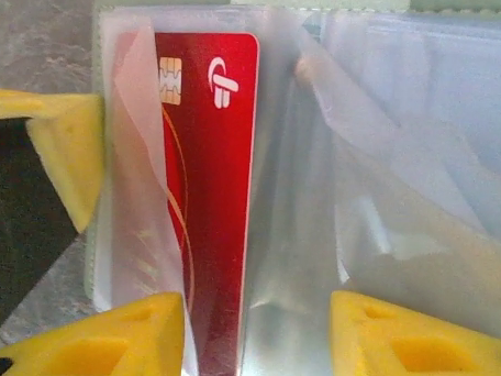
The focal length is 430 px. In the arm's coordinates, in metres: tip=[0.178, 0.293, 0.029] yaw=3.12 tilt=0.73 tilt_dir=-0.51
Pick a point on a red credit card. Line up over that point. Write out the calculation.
Red credit card: at (213, 199)
Where the gripper would land: (292, 289)
Error right in the picture ~ -0.017 m
Error up in the picture ~ 0.022 m
Picture right, in the arm's axes = (cos(yaw), sin(yaw)) = (cos(3.12), sin(3.12)) = (-1.000, 0.022)
Picture up, in the arm's axes = (-sin(yaw), cos(yaw)) = (-0.022, -1.000)
Move = error right * picture right + error up * picture up = -0.017 * (-1.000, 0.022) + 0.022 * (-0.022, -1.000) = (0.017, -0.022) m
New position = tip + move = (0.178, 0.293) + (0.017, -0.022) = (0.195, 0.271) m
Length of the move = sqrt(0.017**2 + (-0.022)**2) = 0.028 m
Lined up to begin with (within 0.02 m)? 0.028 >= 0.02, so no
